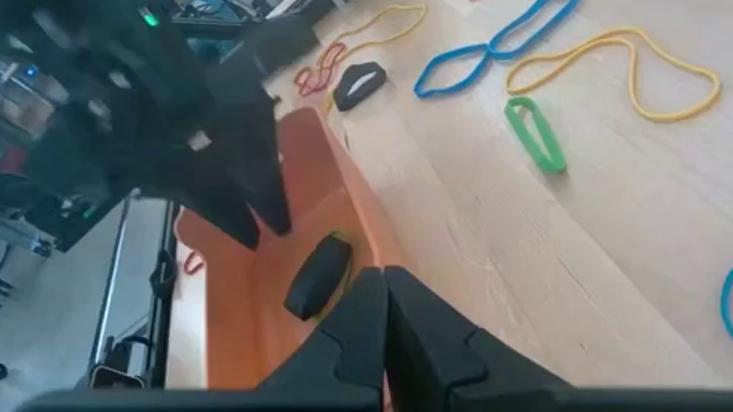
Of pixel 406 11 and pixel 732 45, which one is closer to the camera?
pixel 732 45

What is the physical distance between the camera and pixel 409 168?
364 millimetres

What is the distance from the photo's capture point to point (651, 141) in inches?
10.19

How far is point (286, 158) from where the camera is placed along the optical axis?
35.9 cm

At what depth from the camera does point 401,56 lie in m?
0.469

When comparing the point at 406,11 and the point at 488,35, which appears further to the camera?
the point at 406,11

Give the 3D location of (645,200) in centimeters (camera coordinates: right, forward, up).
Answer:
(13.5, 24.2, 0.3)

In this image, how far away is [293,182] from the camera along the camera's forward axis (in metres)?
0.372

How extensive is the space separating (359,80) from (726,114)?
286 mm

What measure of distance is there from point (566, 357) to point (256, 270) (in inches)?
9.42

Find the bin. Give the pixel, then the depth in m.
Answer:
(259, 295), 0.364 m

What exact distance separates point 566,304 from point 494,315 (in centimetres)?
3.5

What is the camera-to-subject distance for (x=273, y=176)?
0.277 m

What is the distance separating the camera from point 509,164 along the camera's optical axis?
30.8 centimetres

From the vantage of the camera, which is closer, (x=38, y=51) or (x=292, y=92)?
(x=38, y=51)

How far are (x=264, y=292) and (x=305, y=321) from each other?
59 mm

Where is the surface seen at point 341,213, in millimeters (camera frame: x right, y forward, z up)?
(-19, 367, -6)

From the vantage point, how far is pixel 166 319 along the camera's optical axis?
45.1 centimetres
